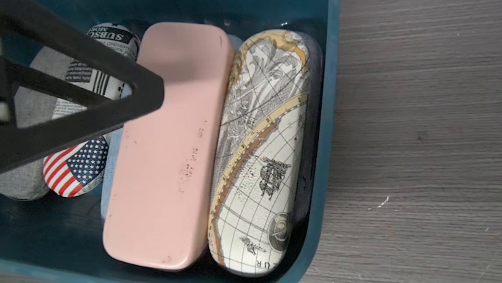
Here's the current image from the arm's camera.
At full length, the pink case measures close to 17 cm.
